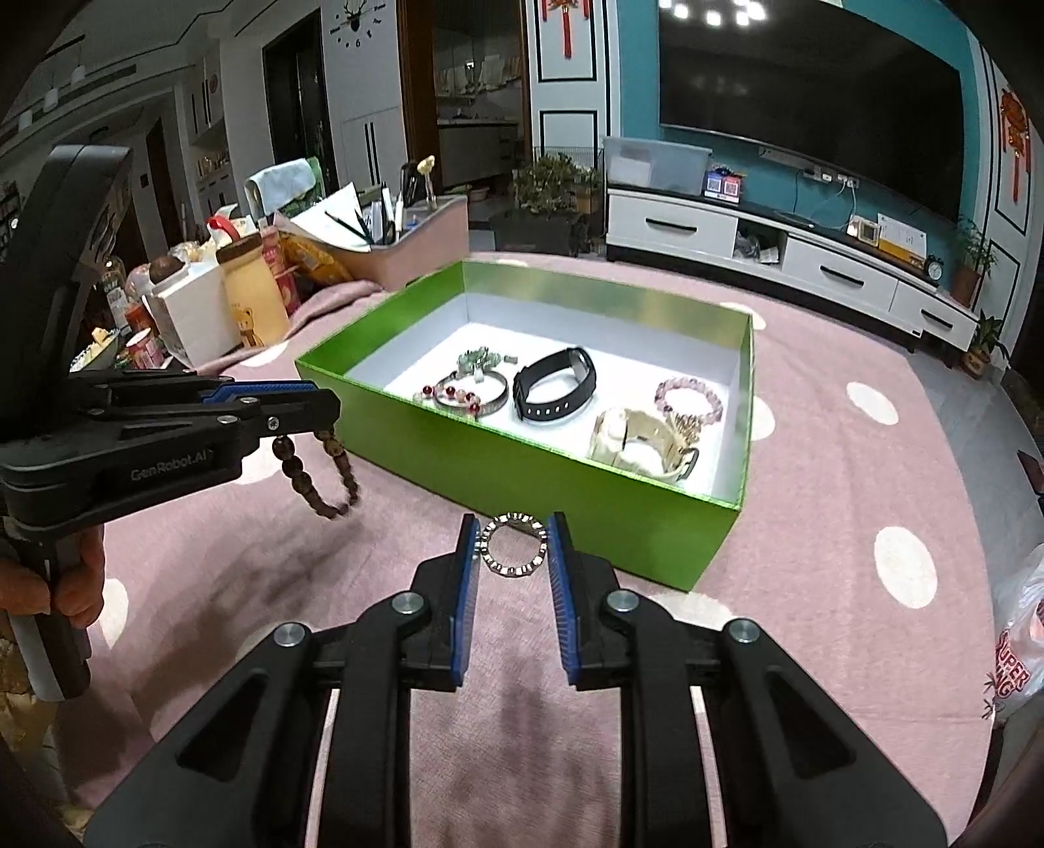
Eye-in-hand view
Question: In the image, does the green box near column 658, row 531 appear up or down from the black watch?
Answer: Down

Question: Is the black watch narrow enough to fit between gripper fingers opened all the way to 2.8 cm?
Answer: No

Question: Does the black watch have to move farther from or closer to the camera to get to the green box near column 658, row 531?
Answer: Closer

